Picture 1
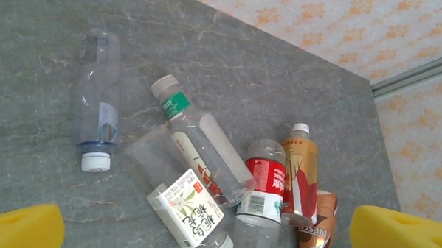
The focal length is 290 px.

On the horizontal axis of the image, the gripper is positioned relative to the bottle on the right.
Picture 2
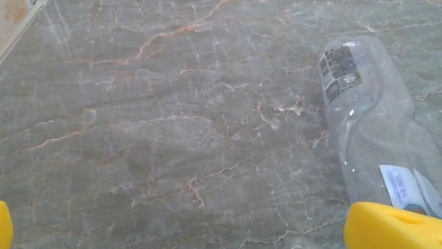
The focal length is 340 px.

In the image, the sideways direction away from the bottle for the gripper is left.
